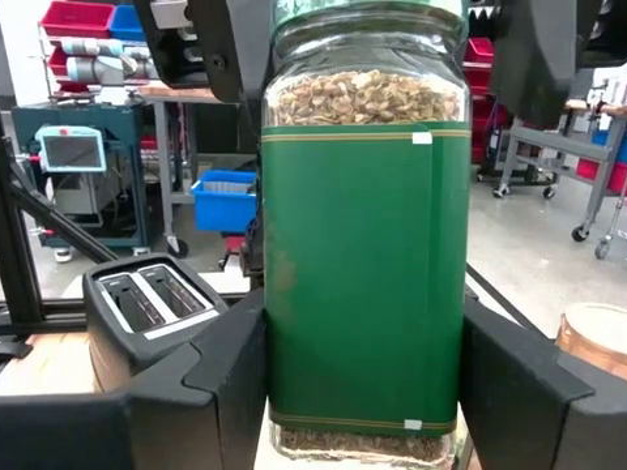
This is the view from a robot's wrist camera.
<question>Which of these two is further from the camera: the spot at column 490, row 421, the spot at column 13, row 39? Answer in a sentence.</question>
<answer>From the camera's viewpoint, the farther of the spot at column 490, row 421 and the spot at column 13, row 39 is the spot at column 13, row 39.</answer>
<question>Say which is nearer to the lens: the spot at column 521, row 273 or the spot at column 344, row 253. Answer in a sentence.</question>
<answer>Looking at the spot at column 521, row 273 and the spot at column 344, row 253, the camera sits closer to the spot at column 344, row 253.</answer>
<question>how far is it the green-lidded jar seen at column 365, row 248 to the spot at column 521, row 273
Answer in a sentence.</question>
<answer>The Euclidean distance from the green-lidded jar seen at column 365, row 248 to the spot at column 521, row 273 measures 2.858 meters.</answer>
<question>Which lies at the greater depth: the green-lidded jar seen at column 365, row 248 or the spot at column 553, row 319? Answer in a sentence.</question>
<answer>Of the green-lidded jar seen at column 365, row 248 and the spot at column 553, row 319, the camera is farther from the spot at column 553, row 319.</answer>
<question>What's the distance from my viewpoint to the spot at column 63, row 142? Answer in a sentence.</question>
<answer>The spot at column 63, row 142 sits 2.162 meters from the camera.</answer>
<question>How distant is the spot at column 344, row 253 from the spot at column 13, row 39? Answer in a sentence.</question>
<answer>The Euclidean distance from the spot at column 13, row 39 to the spot at column 344, row 253 measures 4.639 meters.</answer>
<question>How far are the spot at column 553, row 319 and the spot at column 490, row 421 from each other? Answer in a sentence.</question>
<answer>The spot at column 553, row 319 and the spot at column 490, row 421 are 2.443 meters apart.</answer>
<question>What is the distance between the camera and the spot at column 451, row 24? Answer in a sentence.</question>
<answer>The spot at column 451, row 24 is at a depth of 0.082 meters.</answer>
